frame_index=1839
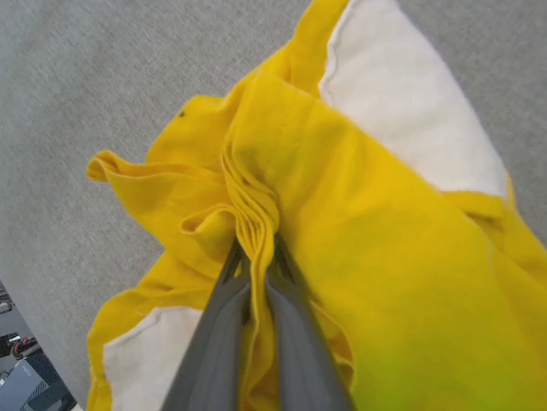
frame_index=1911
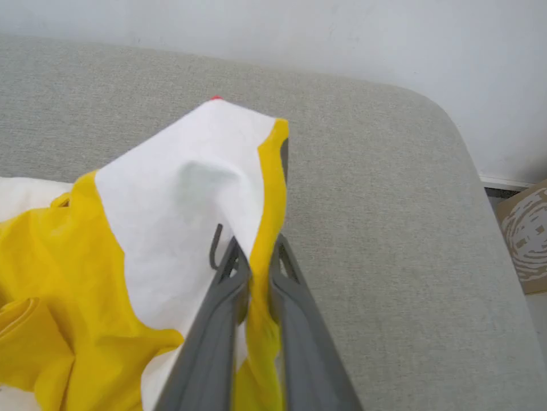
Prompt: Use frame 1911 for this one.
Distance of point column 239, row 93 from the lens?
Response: 298 millimetres.

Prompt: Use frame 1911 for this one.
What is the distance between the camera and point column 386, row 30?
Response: 409 millimetres.

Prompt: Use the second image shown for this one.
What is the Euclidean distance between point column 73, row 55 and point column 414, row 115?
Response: 396 millimetres.

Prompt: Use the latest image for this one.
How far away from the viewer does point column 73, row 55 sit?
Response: 280 millimetres.

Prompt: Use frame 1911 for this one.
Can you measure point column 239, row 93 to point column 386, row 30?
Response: 266 millimetres.

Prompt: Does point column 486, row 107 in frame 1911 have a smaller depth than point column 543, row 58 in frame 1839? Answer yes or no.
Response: No.

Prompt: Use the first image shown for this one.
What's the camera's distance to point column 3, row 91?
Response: 141 millimetres.

